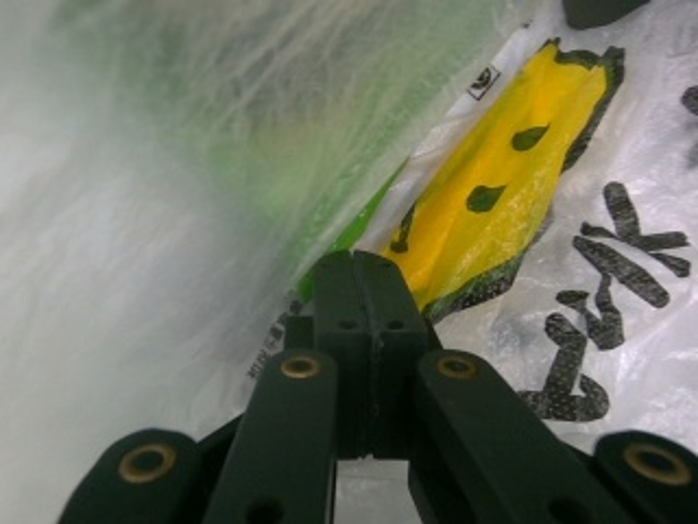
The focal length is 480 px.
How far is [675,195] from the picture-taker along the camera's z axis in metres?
0.153

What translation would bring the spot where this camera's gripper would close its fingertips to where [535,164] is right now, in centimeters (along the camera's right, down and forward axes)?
(4.9, -3.3, 1.3)

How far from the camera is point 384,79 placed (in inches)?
5.66

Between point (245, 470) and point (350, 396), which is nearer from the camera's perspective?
point (245, 470)

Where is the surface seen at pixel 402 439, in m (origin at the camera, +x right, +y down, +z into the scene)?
(0.009, 0.029, 0.079)

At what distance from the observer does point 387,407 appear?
0.077m

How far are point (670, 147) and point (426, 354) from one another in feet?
0.434

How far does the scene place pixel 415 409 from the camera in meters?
0.071

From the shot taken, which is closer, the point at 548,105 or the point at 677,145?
the point at 548,105

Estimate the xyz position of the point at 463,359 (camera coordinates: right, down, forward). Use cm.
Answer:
(1.7, 1.4, 7.2)

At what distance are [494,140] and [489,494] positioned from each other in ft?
0.342

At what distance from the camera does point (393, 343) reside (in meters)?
0.076

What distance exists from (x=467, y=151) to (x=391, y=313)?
0.072 m

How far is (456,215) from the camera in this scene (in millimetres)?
123

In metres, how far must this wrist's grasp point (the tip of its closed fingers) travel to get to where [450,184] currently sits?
0.043

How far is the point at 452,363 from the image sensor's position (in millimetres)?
72

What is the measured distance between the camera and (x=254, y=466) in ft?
0.169

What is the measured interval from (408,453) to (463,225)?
0.204 ft

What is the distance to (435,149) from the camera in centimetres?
13.8

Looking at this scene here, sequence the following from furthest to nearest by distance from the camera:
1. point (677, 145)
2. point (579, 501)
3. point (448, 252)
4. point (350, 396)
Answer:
point (677, 145), point (448, 252), point (350, 396), point (579, 501)

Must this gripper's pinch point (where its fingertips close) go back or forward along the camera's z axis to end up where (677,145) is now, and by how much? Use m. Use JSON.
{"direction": "forward", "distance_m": 0.045}

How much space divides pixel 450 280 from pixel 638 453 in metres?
0.065

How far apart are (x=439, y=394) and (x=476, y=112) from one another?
103 mm

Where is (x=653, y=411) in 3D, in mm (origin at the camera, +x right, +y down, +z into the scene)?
(77, 38, 128)

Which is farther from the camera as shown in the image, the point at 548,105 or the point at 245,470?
the point at 548,105

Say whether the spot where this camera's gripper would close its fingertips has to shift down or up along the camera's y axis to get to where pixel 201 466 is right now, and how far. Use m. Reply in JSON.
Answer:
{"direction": "down", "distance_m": 0.018}

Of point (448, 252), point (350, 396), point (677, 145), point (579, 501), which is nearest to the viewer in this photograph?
point (579, 501)
